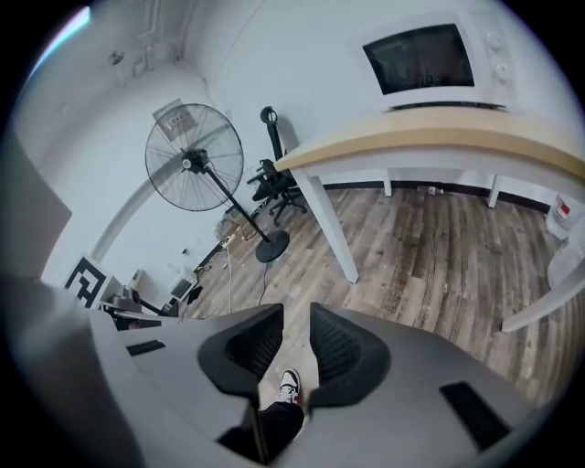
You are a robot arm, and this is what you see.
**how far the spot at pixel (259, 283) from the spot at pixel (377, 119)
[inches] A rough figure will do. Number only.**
56

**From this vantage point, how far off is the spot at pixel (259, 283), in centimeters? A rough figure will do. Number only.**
133

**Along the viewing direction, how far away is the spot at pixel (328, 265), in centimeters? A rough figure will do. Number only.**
108

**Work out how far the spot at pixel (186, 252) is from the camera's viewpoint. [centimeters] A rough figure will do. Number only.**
214

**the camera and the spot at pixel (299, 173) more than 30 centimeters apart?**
Yep

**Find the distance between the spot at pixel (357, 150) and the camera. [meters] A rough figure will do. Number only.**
0.21

